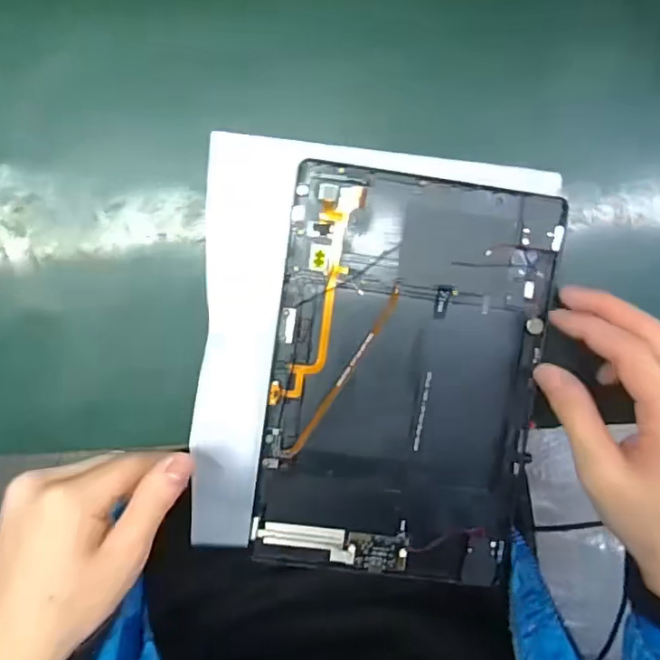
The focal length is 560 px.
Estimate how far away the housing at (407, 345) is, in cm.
32.8
